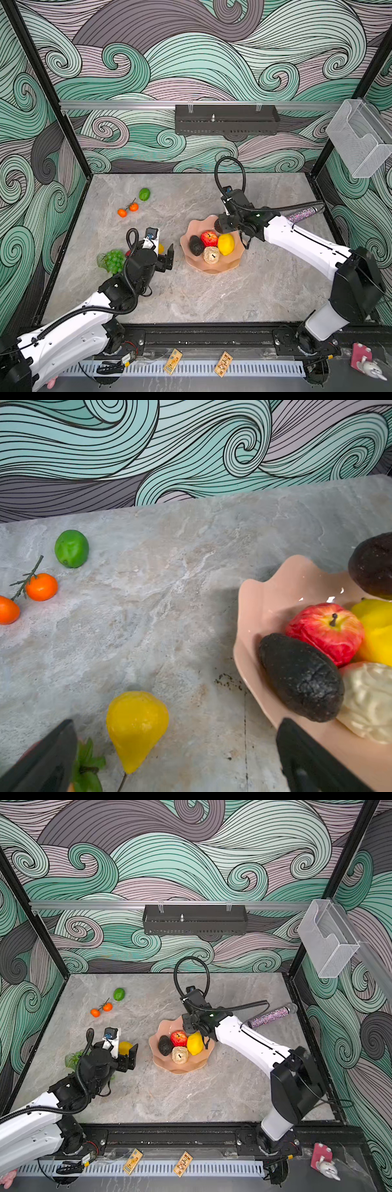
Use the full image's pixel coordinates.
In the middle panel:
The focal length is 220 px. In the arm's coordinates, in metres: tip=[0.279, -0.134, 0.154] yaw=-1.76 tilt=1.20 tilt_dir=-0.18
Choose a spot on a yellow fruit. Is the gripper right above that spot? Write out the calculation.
Yellow fruit: pixel (136, 723)
Where the gripper would land: (175, 774)
Offset right in the image ≈ -0.034 m
Offset up in the image ≈ 0.029 m
Image right, in the arm's axes = (cos(yaw), sin(yaw)) = (cos(-1.76), sin(-1.76)) = (-0.188, -0.982)
Image up, in the arm's axes = (-sin(yaw), cos(yaw)) = (0.982, -0.188)
Move = offset right · image right + offset up · image up = -0.034 · (-0.188, -0.982) + 0.029 · (0.982, -0.188) = (0.035, 0.028) m
Target = tip + move = (0.279, -0.134) + (0.035, 0.028) = (0.314, -0.106) m
Distance to move = √(0.035² + 0.028²) = 0.045 m
Lined up (within 0.02 m)? 0.045 ≥ 0.02, so no
